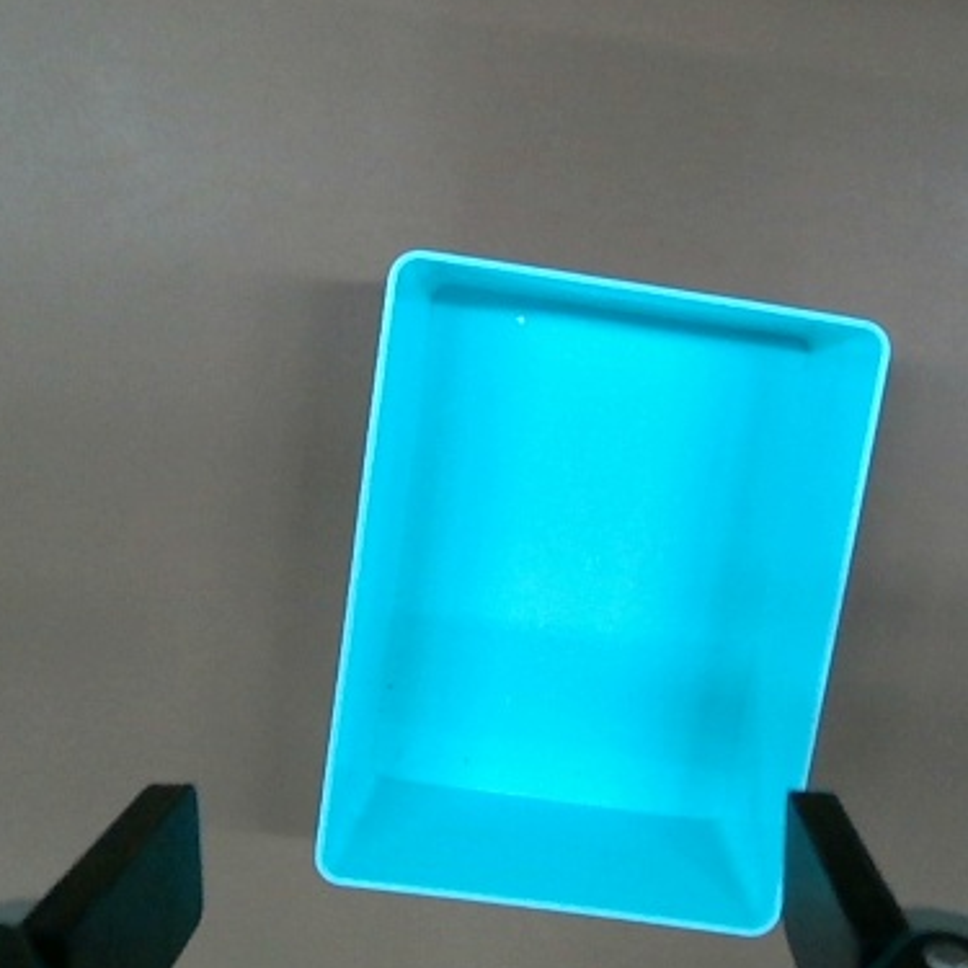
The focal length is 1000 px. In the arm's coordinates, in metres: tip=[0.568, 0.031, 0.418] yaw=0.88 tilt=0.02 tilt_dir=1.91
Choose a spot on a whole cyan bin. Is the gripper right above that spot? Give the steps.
Whole cyan bin: pixel (615, 468)
Where the gripper would land: (533, 480)
Gap right in the image ≈ 0.048 m
Gap up in the image ≈ 0.007 m
Image right, in the arm's axes = (cos(yaw), sin(yaw)) = (cos(0.88), sin(0.88)) = (0.637, 0.771)
Image up, in the arm's axes = (-sin(yaw), cos(yaw)) = (-0.771, 0.637)
Move = gap right × image right + gap up × image up = 0.048 × (0.637, 0.771) + 0.007 × (-0.771, 0.637) = (0.025, 0.041) m
Goal = tip + move = (0.568, 0.031) + (0.025, 0.041) = (0.593, 0.072) m
Length of the move = √(0.025² + 0.041²) = 0.048 m
Lined up (within 0.02 m)? 0.048 ≥ 0.02, so no
